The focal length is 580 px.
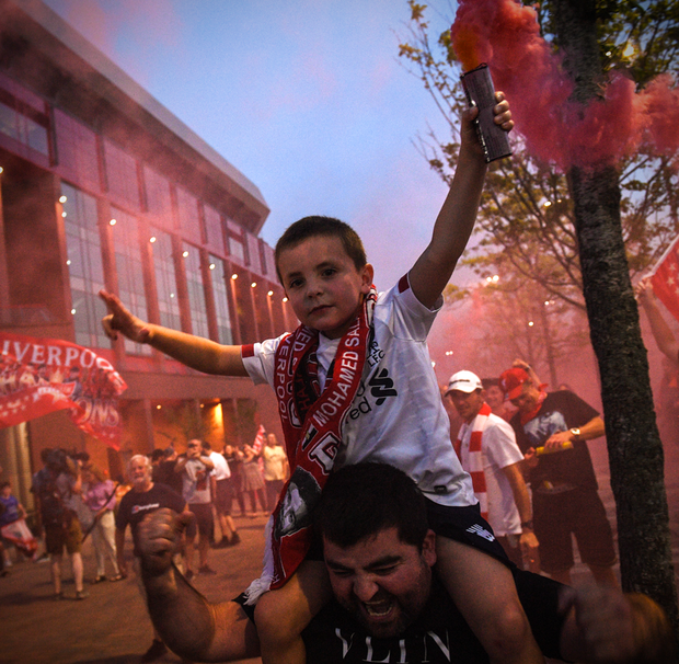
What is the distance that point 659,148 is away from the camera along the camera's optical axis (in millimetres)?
3053

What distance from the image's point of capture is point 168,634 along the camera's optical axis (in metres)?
1.64

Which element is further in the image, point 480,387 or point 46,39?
point 46,39

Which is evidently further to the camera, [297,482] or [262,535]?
[262,535]

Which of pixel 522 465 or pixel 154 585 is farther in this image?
pixel 522 465

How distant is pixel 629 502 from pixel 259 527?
994 centimetres

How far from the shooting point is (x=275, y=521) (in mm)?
1843

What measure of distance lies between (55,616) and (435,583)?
22.8ft

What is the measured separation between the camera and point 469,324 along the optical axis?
34.4m

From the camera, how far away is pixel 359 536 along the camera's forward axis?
157 centimetres

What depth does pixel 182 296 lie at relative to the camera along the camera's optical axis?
23.0 metres

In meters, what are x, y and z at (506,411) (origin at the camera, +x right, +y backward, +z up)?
(1.97, -6.79, -0.94)

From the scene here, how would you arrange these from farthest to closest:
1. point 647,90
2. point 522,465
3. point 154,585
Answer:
point 522,465 → point 647,90 → point 154,585

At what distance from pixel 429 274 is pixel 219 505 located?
9.56 meters

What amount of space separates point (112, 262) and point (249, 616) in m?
19.6

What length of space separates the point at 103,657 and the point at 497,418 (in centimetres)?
417

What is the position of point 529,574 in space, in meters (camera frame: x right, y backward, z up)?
(0.58, -1.75, -0.74)

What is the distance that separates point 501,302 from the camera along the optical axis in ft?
70.2

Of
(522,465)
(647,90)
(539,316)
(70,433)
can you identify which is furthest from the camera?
(539,316)

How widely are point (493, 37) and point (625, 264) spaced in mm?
1296

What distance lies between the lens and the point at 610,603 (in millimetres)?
1249

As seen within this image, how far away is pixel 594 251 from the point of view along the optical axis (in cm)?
281

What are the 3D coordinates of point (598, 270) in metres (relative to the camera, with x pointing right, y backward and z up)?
(1.26, -2.80, 0.30)
